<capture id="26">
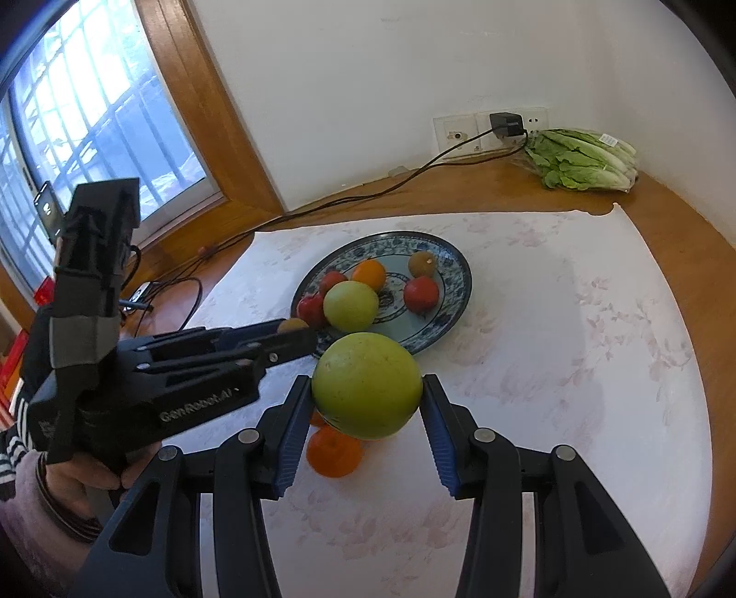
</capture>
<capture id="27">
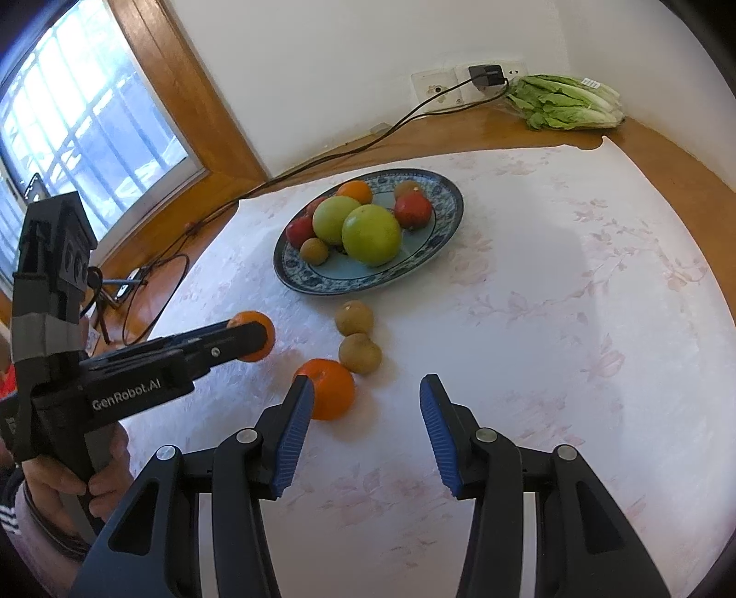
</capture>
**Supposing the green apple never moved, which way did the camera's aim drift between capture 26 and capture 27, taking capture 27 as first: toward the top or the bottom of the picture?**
The top.

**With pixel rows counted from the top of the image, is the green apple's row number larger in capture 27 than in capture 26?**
No.

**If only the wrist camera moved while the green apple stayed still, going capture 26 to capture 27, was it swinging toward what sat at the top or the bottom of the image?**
The bottom.

